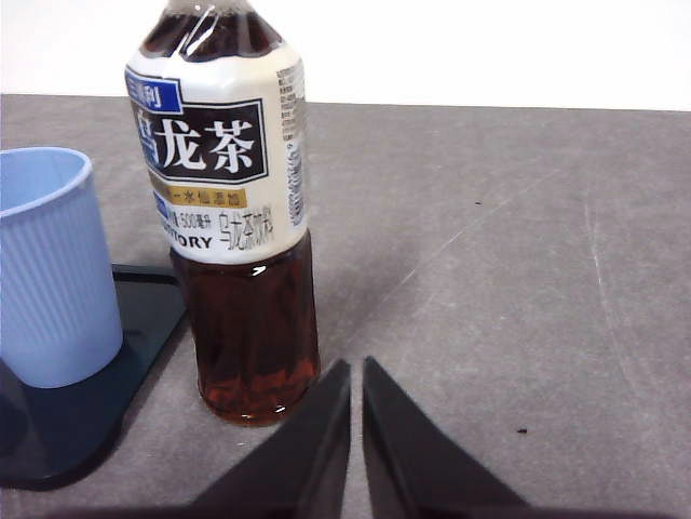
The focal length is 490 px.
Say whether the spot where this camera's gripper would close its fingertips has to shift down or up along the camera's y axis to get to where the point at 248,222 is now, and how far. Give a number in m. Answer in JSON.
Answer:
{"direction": "up", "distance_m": 0.043}

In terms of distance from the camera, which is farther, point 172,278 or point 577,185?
point 577,185

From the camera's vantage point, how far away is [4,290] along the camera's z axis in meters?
0.21

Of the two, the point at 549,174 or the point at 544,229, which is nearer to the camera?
the point at 544,229

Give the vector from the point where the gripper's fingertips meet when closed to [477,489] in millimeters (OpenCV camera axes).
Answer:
(17, 3, -54)

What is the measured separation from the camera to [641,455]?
0.23 meters

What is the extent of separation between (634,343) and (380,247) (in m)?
0.18

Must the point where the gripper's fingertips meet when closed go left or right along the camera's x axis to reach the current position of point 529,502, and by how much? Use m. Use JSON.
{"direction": "right", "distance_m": 0.075}

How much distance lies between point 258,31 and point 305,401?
0.12 m

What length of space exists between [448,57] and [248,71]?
1.771 ft

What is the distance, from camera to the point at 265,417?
0.789 feet

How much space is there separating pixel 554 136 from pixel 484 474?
22.47 inches

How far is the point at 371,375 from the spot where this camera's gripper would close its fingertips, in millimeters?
14

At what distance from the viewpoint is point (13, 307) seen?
0.725ft

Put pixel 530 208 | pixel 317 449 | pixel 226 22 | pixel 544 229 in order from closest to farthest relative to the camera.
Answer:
pixel 317 449
pixel 226 22
pixel 544 229
pixel 530 208

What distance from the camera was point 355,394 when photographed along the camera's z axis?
259 mm

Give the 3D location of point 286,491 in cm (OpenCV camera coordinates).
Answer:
(-1.0, 3.3, 6.9)

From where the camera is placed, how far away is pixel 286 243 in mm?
195

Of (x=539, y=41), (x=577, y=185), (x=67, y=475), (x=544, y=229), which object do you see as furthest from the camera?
(x=539, y=41)

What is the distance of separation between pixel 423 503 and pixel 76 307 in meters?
0.23

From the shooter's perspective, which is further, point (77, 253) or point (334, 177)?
point (334, 177)

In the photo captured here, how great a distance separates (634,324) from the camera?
0.31 metres

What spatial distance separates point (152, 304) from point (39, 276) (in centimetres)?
10.1

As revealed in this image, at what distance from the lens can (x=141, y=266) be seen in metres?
0.35

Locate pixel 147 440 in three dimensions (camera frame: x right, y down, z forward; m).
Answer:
(-0.100, 0.088, 0.236)

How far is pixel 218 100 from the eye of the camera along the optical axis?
0.509 feet

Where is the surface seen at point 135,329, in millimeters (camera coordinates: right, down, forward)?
(-132, 43, 296)
